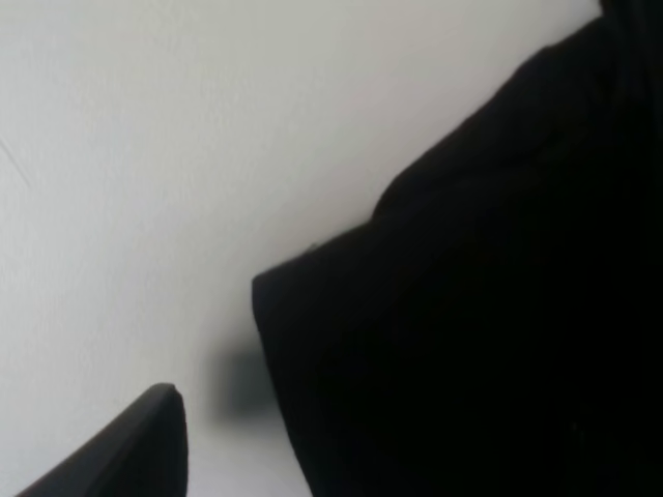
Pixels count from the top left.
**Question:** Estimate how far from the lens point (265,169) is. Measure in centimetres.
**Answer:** Its depth is about 12.4 centimetres.

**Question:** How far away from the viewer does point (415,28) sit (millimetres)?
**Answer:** 117 millimetres from the camera.

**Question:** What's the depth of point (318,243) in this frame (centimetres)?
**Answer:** It's 12.9 centimetres away.

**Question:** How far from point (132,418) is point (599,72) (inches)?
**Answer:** It comes to 4.2 inches.

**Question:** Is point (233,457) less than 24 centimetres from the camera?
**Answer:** Yes

